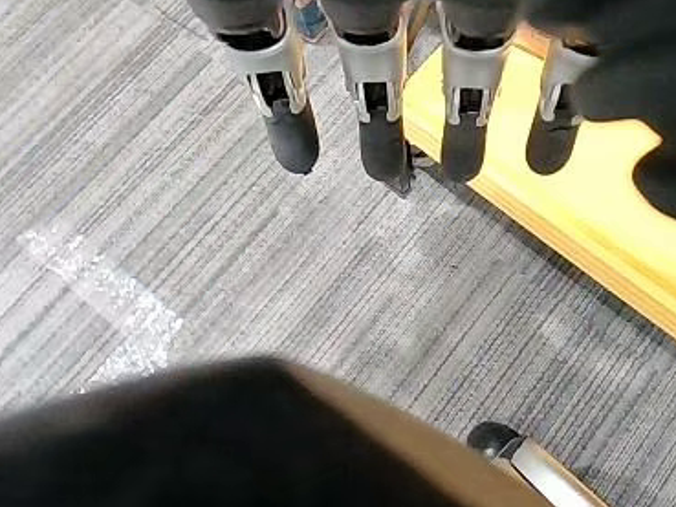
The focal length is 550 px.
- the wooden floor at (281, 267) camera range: No wooden floor in view
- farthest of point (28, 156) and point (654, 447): Point (28, 156)
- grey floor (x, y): (32, 227)
